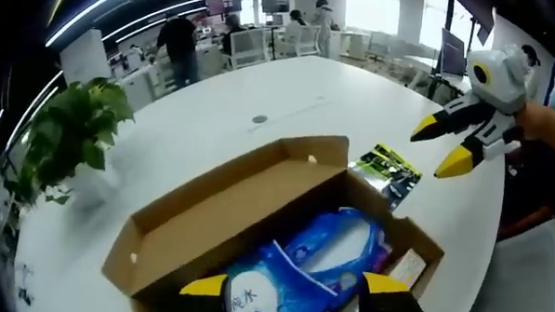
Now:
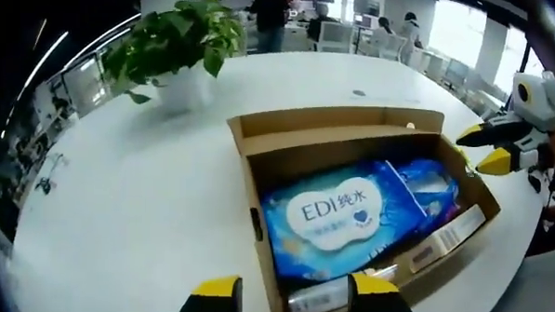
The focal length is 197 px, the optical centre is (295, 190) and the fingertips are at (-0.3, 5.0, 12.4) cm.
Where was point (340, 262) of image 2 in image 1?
out of view
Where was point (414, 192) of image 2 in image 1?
[313, 273]
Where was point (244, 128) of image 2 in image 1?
[141, 225]
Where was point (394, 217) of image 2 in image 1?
[295, 307]
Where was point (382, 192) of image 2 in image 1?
[275, 281]
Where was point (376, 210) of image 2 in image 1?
[270, 306]
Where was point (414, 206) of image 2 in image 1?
[317, 289]
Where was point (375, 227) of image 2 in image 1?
out of view
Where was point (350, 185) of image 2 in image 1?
[238, 285]
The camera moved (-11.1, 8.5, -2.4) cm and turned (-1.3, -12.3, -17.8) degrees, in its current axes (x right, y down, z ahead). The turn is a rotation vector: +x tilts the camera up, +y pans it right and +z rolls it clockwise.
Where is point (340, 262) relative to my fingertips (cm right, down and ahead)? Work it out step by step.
Match in image 1: out of view, so can't triangulate
Depth ~ 18.2 cm
Right of the camera ~ 4.5 cm
Down from the camera ~ 7.1 cm
From the fingertips = (right, down, depth) - fingertips = (4.5, 7.1, 18.2) - (-0.3, 5.0, 12.4) = (4.8, 2.1, 5.8) cm
If I closed now, would that point be between the fingertips? no
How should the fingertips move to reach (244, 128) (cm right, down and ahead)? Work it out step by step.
Match in image 1: (141, 225)
Lens distortion: large, but it has little effect on this depth
Without the rotation = (141, 225) rotated by (1.3, 12.3, 17.8) degrees = (198, 180)
Disparity in y = 180 - 128 = 52 px
Pixels from centre = 180 - 190 = -10 px
Depth = (focal length * move down - pixels from centre * move ahead) / disparity = (197 * 8.5 - (-10) * (-2.4)) / 52 = (1674.5 - 24) / 52 = 1650.5 / 52 = 31.7 cm
Right of the camera ~ -8.6 cm
Down from the camera ~ -10.5 cm
From the fingertips = (right, down, depth) - fingertips = (-8.6, -10.5, 31.7) - (-0.3, 5.0, 12.4) = (-8.3, -15.5, 19.3) cm
If I closed now, would that point be between the fingertips? no
